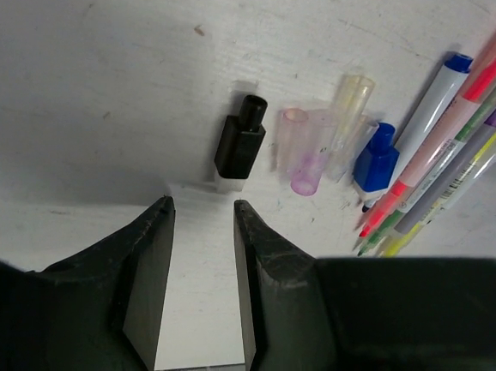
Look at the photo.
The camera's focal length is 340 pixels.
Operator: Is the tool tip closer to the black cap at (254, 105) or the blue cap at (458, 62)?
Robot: The black cap.
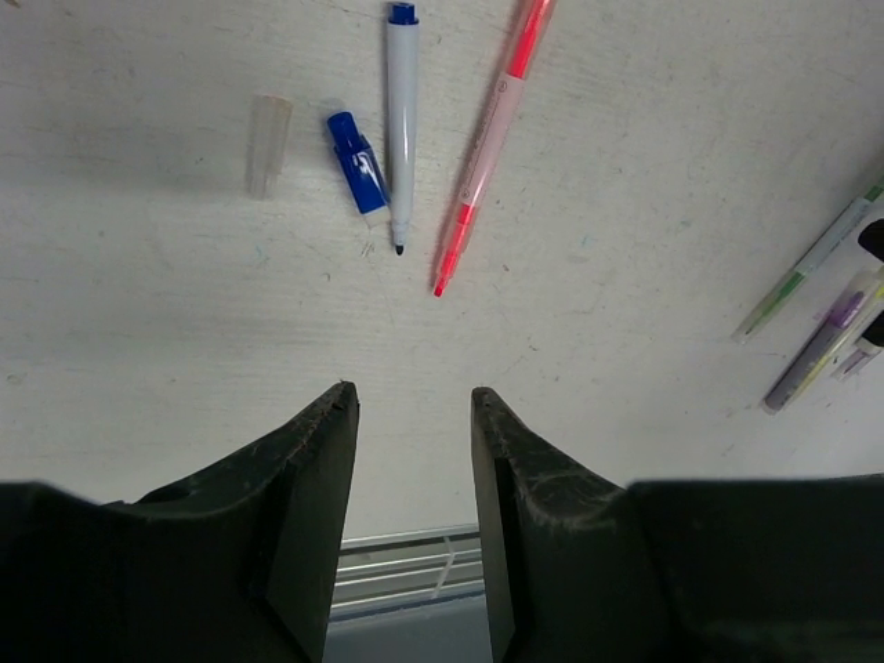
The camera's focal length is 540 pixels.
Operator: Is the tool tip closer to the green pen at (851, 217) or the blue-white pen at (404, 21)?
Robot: The blue-white pen.
